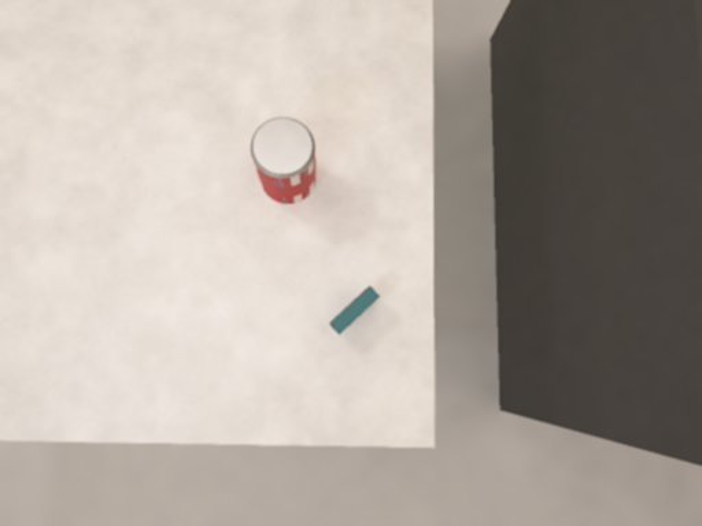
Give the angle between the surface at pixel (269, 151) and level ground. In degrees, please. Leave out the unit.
0
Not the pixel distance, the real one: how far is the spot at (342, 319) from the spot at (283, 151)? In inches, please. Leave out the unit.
8.2
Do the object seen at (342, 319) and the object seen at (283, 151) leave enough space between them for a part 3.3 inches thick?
Yes.
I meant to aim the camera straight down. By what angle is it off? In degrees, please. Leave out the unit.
11
